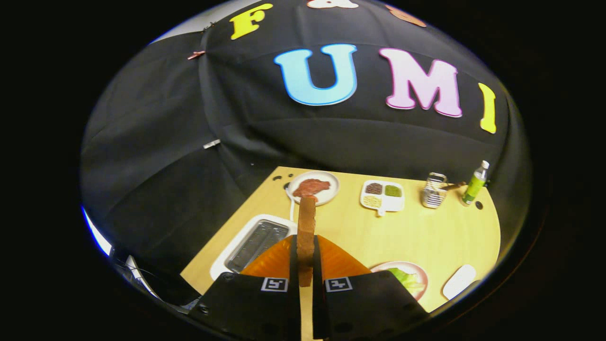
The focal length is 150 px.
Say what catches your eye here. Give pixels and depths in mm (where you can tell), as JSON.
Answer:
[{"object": "leafy greens", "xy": [406, 279]}, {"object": "white toaster", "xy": [253, 243], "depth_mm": 250}, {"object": "white plate", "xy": [327, 194], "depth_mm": 575}, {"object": "divided white dish", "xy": [382, 194], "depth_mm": 503}, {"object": "wooden table", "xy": [426, 232], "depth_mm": 344}, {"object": "wire basket", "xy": [433, 191]}]

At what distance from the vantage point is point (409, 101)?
1.382 feet

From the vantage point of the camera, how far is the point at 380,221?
1.405 feet

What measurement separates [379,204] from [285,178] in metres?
0.442

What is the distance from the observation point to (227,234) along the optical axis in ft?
1.576

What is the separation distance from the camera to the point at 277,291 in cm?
5.6

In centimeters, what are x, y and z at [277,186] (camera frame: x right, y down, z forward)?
(-13.5, 5.1, 68.3)

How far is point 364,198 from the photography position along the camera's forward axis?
1.677ft

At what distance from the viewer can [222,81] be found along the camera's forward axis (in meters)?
0.569

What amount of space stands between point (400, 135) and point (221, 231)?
0.826 metres

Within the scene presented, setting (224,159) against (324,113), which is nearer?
(324,113)

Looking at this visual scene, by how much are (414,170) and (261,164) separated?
2.676ft

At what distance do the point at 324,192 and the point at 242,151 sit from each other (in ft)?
1.788

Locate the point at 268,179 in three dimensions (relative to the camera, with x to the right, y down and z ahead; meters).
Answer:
(-0.194, 0.014, 0.751)

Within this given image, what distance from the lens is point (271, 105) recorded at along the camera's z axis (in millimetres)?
620

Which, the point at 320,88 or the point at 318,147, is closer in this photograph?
the point at 320,88

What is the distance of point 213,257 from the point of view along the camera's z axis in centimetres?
38.9

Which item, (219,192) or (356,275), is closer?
(356,275)
